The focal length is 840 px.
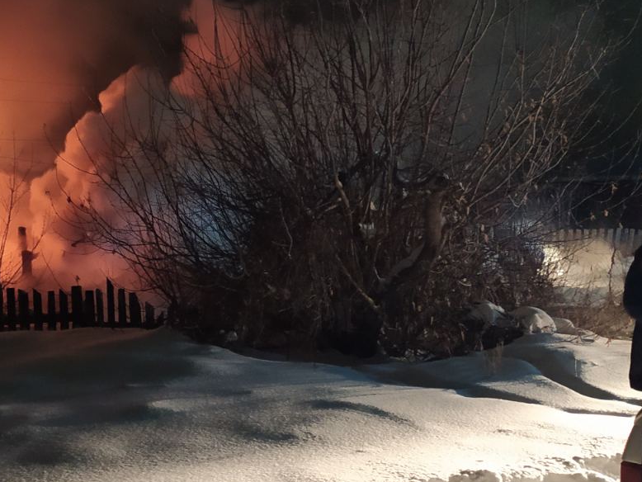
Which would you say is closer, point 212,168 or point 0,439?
point 0,439

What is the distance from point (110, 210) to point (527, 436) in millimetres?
6612

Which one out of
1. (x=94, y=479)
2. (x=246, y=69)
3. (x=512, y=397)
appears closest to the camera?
(x=94, y=479)

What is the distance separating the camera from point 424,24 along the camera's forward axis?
8.44 m

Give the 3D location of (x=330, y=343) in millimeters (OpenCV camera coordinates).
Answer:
(94, 1088, 8915)

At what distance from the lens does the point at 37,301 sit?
11.8m

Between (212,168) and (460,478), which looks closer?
(460,478)

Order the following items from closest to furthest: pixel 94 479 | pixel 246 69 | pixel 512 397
pixel 94 479, pixel 512 397, pixel 246 69

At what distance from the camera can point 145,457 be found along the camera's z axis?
179 inches

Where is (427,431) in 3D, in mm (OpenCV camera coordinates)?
(668, 1205, 5352)

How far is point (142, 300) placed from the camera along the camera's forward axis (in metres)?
12.9

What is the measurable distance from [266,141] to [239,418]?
4.02 meters

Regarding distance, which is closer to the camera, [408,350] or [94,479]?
[94,479]

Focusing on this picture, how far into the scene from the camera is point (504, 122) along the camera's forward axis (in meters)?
8.95

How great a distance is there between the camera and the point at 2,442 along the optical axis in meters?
4.76

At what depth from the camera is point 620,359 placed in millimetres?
7963

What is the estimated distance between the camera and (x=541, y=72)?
29.5 feet

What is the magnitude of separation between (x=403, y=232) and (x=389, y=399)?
10.3 feet

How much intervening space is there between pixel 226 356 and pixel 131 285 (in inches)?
293

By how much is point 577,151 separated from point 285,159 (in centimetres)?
392

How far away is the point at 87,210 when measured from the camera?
9424mm

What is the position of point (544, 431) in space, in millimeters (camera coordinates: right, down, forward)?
(1442, 1232, 5502)

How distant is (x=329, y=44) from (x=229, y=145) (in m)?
1.45
